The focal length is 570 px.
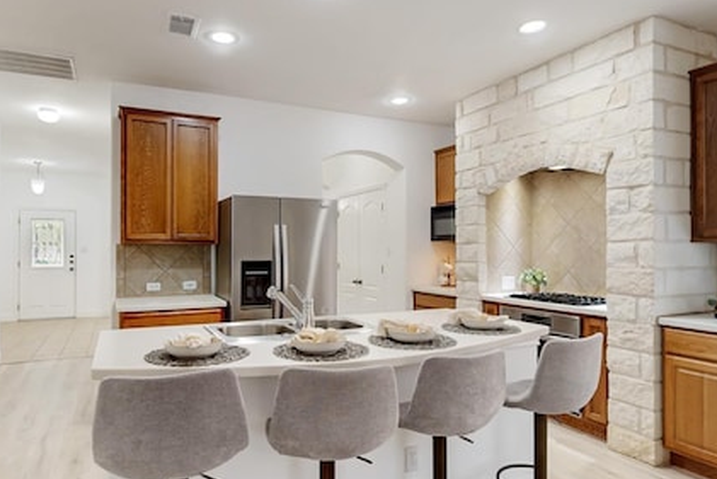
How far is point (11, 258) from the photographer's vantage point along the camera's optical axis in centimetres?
1081

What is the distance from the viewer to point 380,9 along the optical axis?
3.34m

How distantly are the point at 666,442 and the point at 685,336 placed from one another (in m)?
0.67

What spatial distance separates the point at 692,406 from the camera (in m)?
3.03

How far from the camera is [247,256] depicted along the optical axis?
4601mm

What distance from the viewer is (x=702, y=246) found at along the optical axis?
339cm

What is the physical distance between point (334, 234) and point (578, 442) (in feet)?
8.41

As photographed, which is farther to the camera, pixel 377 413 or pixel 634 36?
pixel 634 36

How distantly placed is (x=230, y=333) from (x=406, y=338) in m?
1.02

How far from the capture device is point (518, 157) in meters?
4.36

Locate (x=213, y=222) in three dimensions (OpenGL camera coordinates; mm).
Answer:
(-1194, 141, -4973)

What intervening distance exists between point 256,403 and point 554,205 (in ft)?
11.0

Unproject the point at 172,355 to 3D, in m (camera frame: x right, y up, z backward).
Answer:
(-0.66, -0.42, -2.14)

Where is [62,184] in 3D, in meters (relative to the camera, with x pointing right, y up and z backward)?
(-5.25, 0.97, -10.98)

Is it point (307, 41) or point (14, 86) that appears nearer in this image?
point (307, 41)

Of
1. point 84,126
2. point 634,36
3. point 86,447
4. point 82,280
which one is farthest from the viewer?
point 82,280

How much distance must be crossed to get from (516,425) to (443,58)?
263cm

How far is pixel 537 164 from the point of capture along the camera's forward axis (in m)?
4.16

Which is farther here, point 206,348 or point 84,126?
point 84,126

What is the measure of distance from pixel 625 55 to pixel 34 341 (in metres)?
8.30

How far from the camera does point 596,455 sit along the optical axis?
11.3 feet

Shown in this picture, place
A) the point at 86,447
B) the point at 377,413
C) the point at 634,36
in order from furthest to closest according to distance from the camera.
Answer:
1. the point at 86,447
2. the point at 634,36
3. the point at 377,413

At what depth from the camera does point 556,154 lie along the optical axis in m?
3.98
